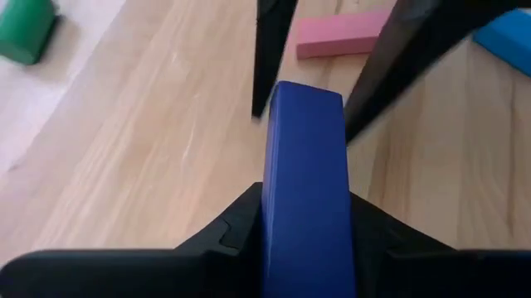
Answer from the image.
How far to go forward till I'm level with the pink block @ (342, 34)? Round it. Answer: 10 centimetres.
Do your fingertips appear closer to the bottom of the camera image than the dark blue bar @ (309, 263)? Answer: No.
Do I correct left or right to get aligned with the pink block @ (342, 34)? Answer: Right.
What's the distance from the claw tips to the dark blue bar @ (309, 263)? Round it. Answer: 4 centimetres.
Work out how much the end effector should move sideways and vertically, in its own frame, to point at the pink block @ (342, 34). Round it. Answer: 4 centimetres right, 7 centimetres up.
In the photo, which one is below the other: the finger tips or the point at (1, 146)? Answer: The finger tips.
